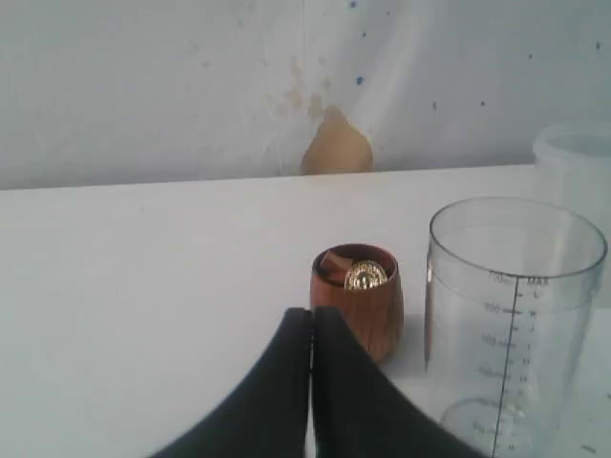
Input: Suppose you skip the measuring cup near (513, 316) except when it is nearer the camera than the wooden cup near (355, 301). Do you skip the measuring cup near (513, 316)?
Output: No.
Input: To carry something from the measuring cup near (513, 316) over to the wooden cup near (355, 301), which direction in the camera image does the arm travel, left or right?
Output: Left.
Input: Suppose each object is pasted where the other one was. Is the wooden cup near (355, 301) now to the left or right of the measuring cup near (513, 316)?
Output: Right.
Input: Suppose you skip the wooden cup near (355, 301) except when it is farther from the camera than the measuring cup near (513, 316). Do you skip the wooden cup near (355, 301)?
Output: No.
